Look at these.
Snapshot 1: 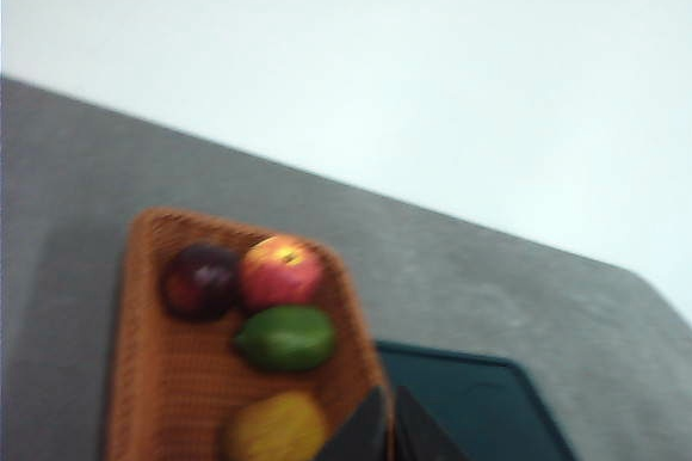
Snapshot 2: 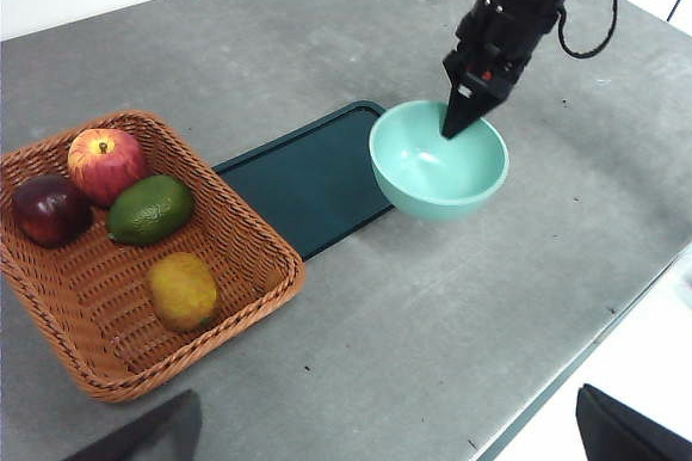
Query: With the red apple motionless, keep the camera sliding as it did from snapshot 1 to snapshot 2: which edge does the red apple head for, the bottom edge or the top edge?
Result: the top edge
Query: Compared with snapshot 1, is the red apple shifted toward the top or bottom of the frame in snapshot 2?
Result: top
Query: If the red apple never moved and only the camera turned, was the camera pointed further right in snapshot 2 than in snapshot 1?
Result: yes
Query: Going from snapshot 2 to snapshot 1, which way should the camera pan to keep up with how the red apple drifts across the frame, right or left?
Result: right
